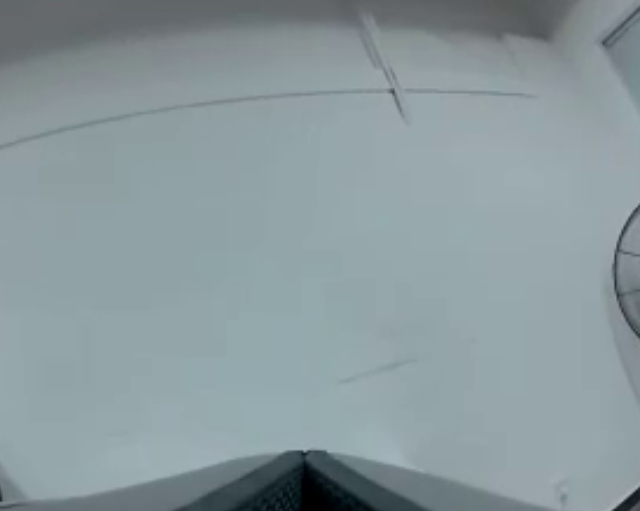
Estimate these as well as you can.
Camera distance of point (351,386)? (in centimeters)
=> approximately 108.3 centimeters
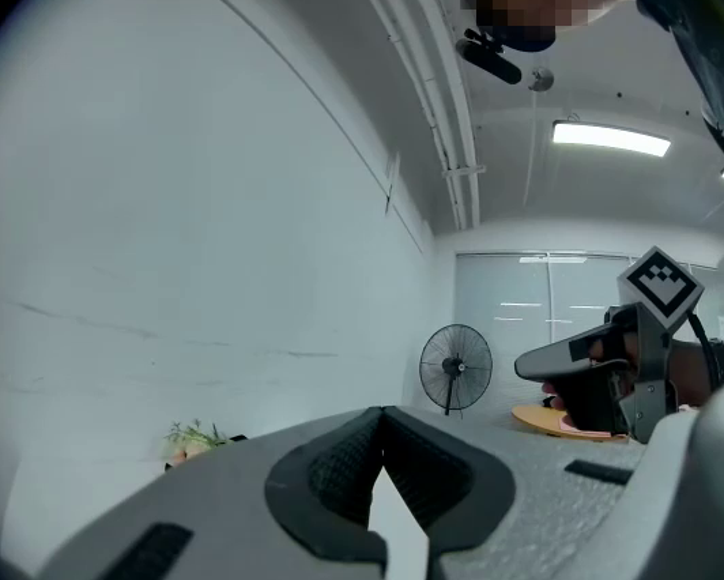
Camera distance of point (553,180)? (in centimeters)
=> approximately 196.3 centimeters
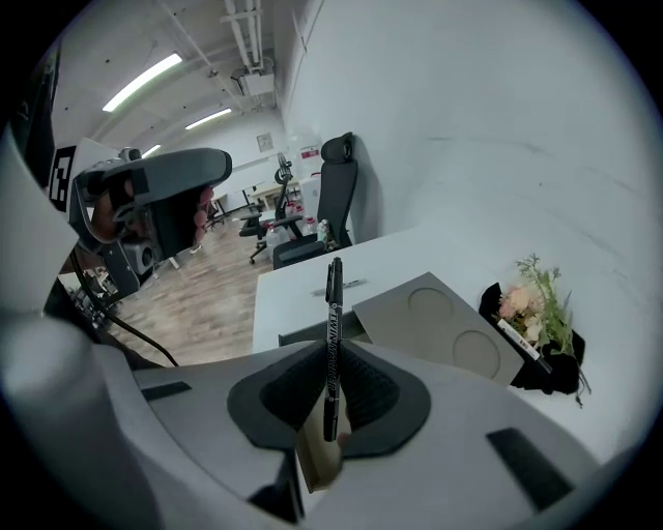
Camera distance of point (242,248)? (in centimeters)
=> approximately 244.8 centimeters
